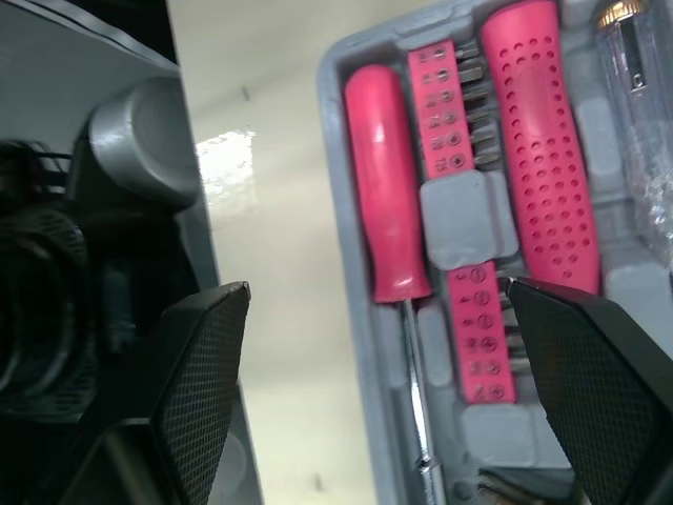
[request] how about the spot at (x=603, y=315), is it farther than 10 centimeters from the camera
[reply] nope
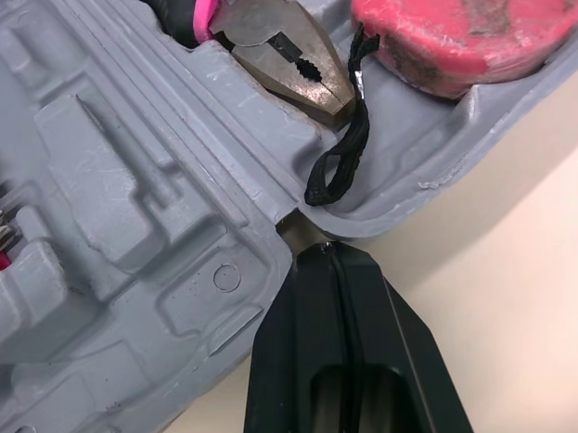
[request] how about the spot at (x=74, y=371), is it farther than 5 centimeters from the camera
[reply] yep
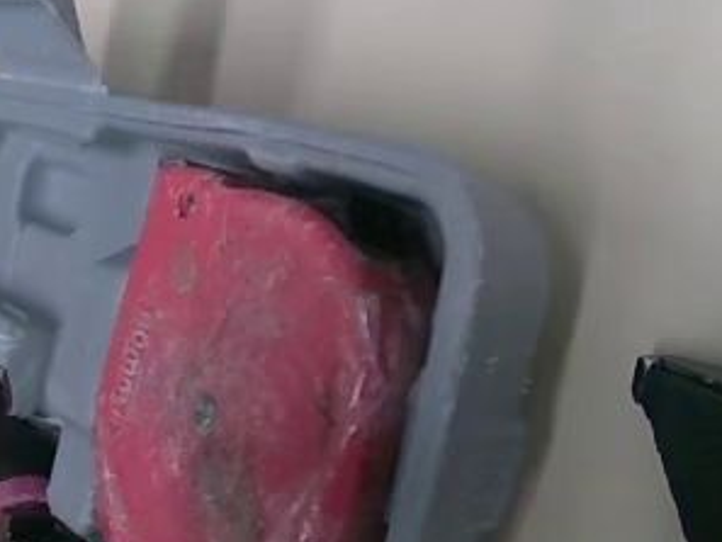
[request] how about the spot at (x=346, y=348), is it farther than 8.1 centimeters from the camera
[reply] yep
